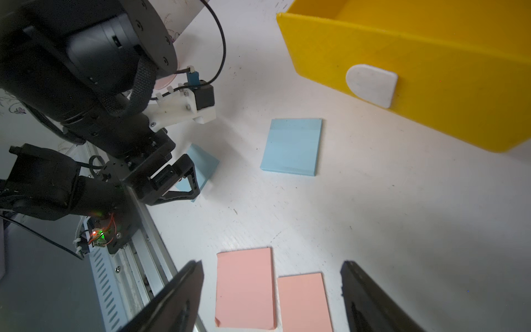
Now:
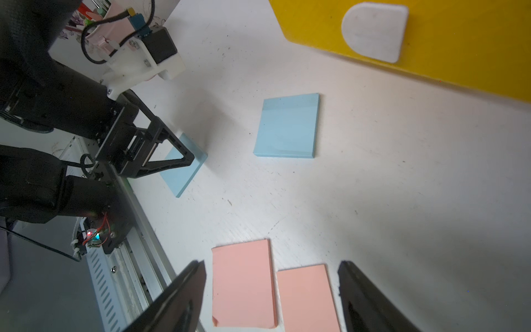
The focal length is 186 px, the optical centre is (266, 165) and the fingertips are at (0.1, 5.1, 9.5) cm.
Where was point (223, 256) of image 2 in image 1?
[228, 261]
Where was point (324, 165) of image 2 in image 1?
[324, 183]
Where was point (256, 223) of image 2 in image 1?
[260, 232]
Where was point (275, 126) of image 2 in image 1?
[281, 144]
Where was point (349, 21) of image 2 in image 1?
[353, 74]
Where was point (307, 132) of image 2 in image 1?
[309, 153]
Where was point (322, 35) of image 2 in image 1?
[329, 77]
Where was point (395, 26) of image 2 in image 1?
[387, 84]
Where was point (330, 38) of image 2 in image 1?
[335, 80]
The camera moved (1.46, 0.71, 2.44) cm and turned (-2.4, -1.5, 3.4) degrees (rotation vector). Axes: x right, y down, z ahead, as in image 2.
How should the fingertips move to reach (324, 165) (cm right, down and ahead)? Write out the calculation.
In image 1: (324, 183)
Lens distortion: small
With the camera's turn undone = (324, 183) rotated by (2.4, 1.5, -3.4) degrees = (330, 172)
Disparity in y = 172 - 165 = 7 px, too small to triangulate
Depth ≈ 21.0 cm
Right of the camera = (x - centre x) * depth / focal length = (324 - 266) * 21.0 / 186 = 6.5 cm
Down from the camera = (y - centre y) * depth / focal length = (165 - 165) * 21.0 / 186 = 0.0 cm
From the fingertips = (right, down, depth) - fingertips = (6.5, 0.0, 21.0) - (0.1, 5.1, 9.5) = (6.4, -5.1, 11.5) cm
Between the fingers? no
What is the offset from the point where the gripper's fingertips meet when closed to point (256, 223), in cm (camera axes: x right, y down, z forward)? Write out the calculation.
In image 1: (260, 232)
Lens distortion: small, but non-square pixels can throw off triangulation
Depth ≈ 22.3 cm
Right of the camera ≈ -1.2 cm
Down from the camera ≈ 6.5 cm
From the fingertips = (right, down, depth) - fingertips = (-1.2, 6.5, 22.3) - (0.1, 5.1, 9.5) = (-1.3, 1.4, 12.8) cm
Between the fingers? no
